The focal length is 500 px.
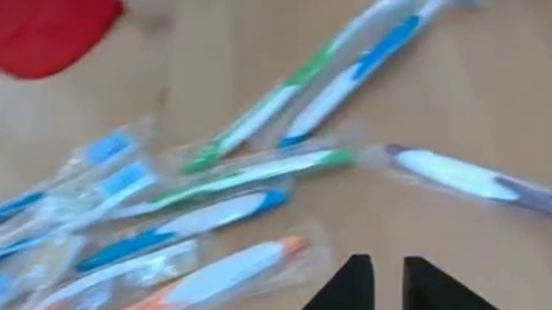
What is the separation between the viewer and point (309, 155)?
26.5 centimetres

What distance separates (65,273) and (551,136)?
25.7cm

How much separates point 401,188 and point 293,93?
0.311ft

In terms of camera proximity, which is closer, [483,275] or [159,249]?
[483,275]

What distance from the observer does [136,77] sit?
14.92 inches

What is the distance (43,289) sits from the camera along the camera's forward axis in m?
0.27

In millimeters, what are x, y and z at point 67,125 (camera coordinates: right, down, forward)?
(-142, -19, 371)

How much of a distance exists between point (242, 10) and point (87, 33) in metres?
0.14

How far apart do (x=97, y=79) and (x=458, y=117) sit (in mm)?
268

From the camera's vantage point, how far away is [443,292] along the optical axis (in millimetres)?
81

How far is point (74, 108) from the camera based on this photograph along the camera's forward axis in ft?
1.25

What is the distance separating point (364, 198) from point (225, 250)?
0.245 ft

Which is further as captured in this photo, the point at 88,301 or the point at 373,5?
the point at 373,5

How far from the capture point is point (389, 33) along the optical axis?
0.30m

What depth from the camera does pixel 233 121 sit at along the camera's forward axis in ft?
1.03

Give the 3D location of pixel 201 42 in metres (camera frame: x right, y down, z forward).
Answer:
(-0.052, -0.080, 0.379)

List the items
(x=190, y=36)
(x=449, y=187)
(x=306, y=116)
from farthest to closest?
(x=190, y=36) > (x=306, y=116) > (x=449, y=187)

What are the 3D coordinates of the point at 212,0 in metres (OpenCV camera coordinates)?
(-0.048, -0.120, 0.411)

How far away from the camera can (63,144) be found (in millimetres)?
359

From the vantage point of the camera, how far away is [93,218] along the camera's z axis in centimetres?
28.9

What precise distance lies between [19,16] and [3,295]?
29.5 centimetres

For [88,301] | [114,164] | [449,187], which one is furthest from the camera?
[114,164]

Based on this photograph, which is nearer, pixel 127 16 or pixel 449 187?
pixel 449 187
